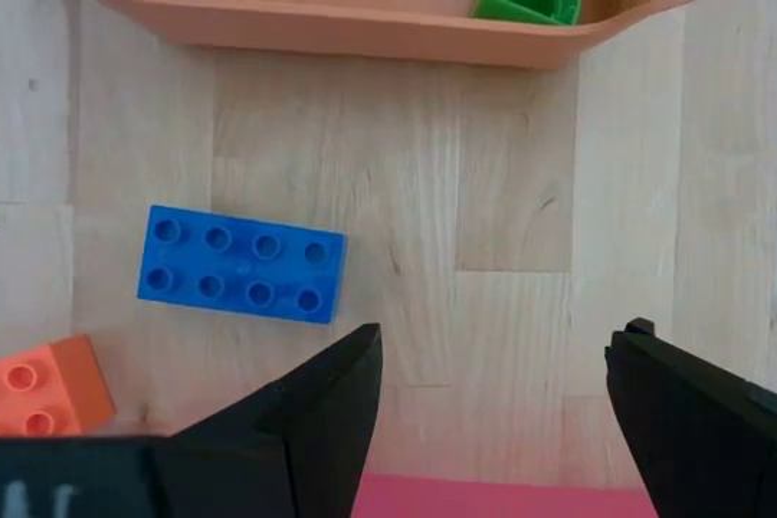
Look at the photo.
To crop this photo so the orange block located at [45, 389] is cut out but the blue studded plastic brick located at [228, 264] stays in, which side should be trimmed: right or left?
left
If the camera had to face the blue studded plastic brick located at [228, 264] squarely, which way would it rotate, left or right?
left
